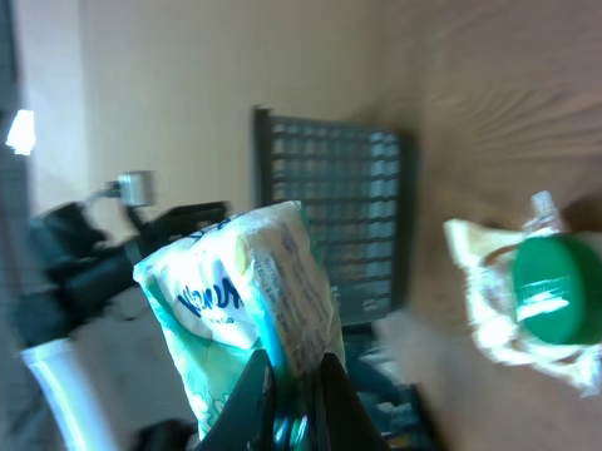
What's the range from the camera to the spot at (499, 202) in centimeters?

Maybe 43.3cm.

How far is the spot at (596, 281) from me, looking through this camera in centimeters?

The depth is 21.1cm.

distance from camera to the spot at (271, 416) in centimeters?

Its depth is about 6.3cm.

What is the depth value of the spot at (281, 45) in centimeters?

It's roughly 93.7cm from the lens.

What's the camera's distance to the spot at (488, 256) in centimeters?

Around 40.5cm.

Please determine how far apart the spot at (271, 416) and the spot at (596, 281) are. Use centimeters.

Around 21.9cm.

